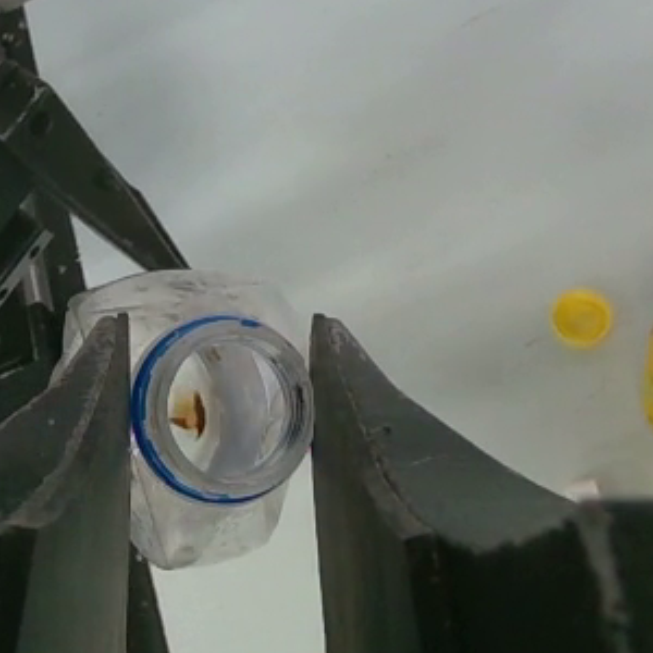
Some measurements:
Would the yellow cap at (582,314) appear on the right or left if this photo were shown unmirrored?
Right
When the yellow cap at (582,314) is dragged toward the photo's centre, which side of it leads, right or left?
Left
